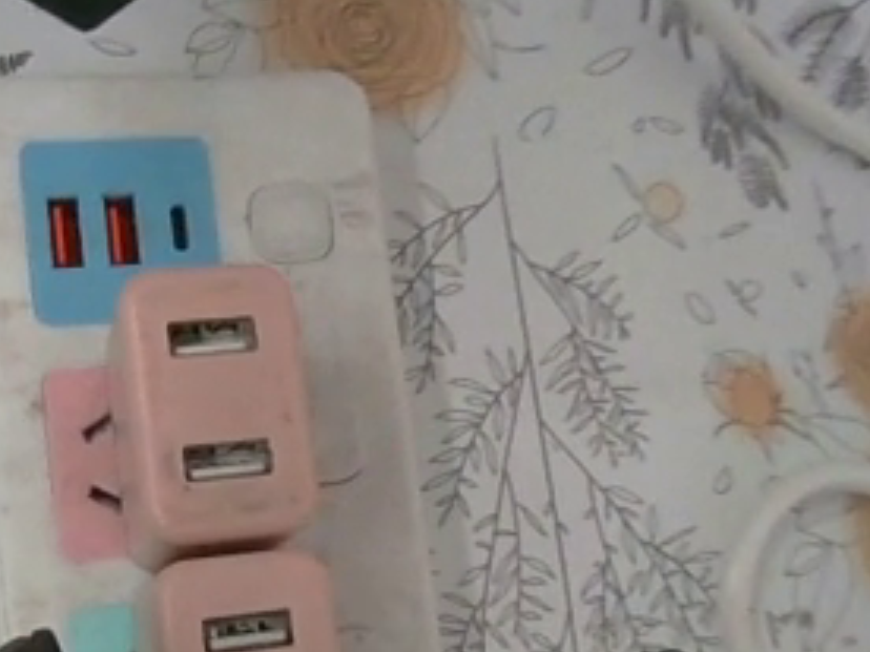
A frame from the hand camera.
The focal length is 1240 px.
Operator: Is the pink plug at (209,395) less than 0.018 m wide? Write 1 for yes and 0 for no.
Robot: 0
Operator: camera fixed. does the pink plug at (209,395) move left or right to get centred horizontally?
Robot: right
